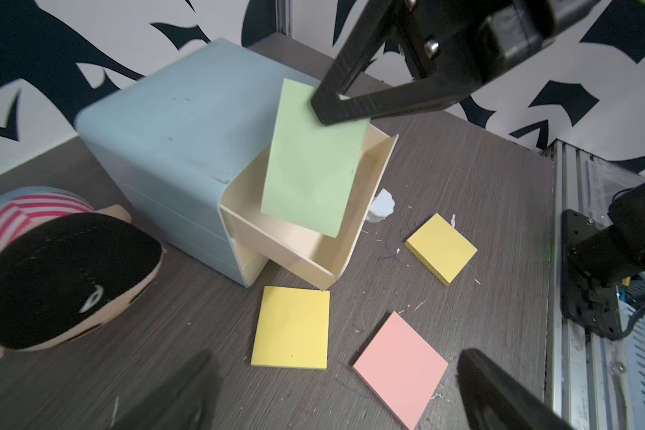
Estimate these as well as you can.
To centre the plush doll at (x=69, y=263) in a zoomed-in view, which direction should the view window pan, left or right? left
Would tapping the plush doll at (x=69, y=263) from the right move it closer to the middle of the image? no
Suppose a sheet of paper hides the photo's left half. Would most of the striped hat at (x=38, y=204) be hidden? yes
